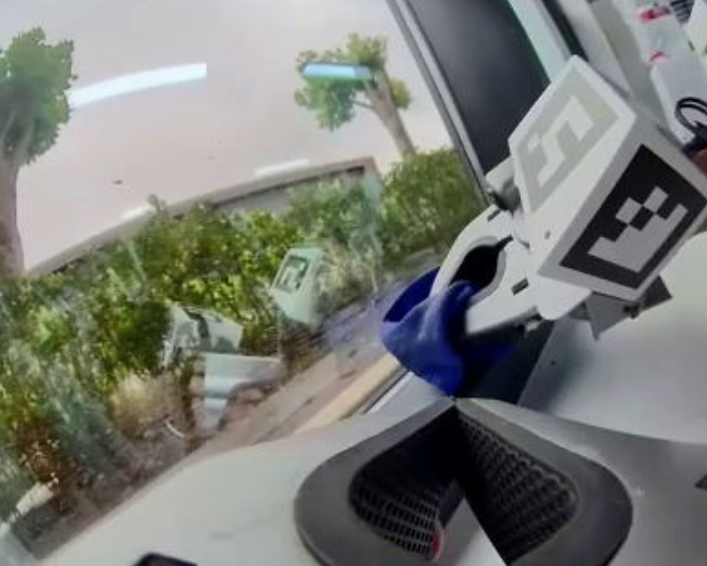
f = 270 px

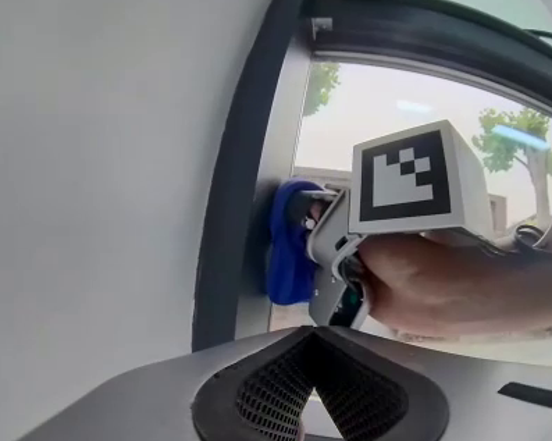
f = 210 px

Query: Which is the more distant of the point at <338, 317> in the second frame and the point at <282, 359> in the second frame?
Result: point at <338, 317> in the second frame
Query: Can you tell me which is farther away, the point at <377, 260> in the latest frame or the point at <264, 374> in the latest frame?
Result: point at <377, 260> in the latest frame
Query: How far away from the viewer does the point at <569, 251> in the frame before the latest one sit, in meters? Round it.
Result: 0.07
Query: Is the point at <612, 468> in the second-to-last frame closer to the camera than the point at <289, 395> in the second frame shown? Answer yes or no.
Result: Yes
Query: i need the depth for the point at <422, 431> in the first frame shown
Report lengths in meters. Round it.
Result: 0.09
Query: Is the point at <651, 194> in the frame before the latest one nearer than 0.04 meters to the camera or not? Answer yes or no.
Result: No
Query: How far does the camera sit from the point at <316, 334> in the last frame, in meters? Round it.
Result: 0.09
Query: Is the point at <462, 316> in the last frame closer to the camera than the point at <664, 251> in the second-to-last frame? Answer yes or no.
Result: No
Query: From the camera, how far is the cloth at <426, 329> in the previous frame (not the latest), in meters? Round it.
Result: 0.18
